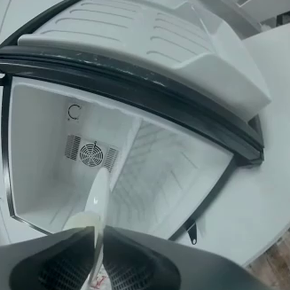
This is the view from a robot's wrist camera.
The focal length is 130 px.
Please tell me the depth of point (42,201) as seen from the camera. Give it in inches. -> 12.5 inches
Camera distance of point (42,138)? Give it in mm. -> 290 millimetres
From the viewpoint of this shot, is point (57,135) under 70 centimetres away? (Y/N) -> Y
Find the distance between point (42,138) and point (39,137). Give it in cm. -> 1.7 centimetres
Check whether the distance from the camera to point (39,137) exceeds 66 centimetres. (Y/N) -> N
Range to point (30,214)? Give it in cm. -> 26.1 centimetres
